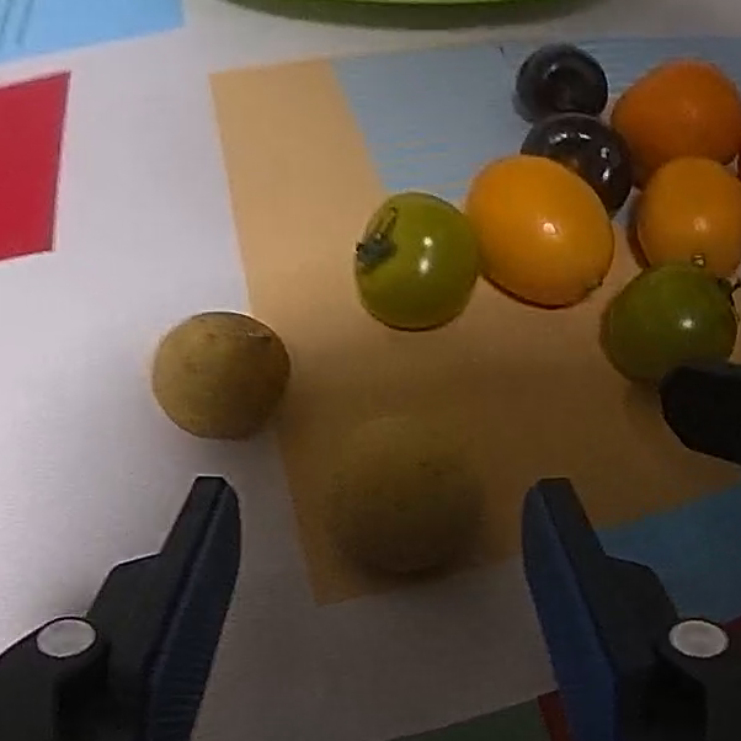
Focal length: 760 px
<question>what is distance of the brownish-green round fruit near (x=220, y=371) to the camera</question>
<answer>Close to 13.7 centimeters.</answer>
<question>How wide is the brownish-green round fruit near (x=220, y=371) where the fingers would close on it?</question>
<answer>My estimate is 2.6 centimeters.</answer>
